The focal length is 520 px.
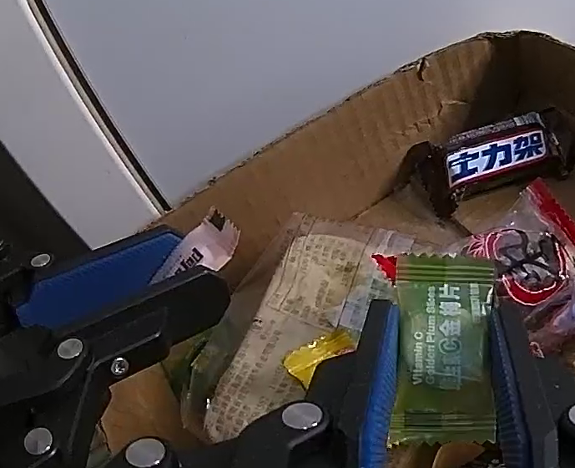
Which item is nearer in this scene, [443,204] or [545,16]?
[443,204]

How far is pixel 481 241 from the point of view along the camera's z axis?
16.4 cm

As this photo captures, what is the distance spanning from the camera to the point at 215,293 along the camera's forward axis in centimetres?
14.4

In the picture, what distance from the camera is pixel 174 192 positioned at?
24.7cm

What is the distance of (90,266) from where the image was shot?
0.486 feet

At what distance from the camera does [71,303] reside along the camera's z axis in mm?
147

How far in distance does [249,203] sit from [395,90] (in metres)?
0.088

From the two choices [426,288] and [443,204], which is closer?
[426,288]

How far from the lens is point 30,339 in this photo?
12.2 cm

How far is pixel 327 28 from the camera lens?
0.735ft

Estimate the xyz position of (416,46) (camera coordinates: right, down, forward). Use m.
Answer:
(0.065, -0.098, 0.250)

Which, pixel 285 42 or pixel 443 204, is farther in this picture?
pixel 443 204

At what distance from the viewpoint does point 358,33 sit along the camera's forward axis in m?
0.231

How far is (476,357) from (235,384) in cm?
10.5

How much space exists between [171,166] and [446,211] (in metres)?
0.134

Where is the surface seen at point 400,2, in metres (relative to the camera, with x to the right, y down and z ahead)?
(0.051, -0.113, 0.228)

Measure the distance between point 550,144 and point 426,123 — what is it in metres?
0.065

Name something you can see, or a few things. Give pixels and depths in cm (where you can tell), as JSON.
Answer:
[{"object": "green plum-slice packet", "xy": [443, 346], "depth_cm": 11.4}, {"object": "red-edged clear bag", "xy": [570, 312]}, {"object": "dark chocolate bar", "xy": [499, 162], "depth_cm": 22.9}, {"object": "pale cracker pack", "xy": [303, 304], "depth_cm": 20.4}]
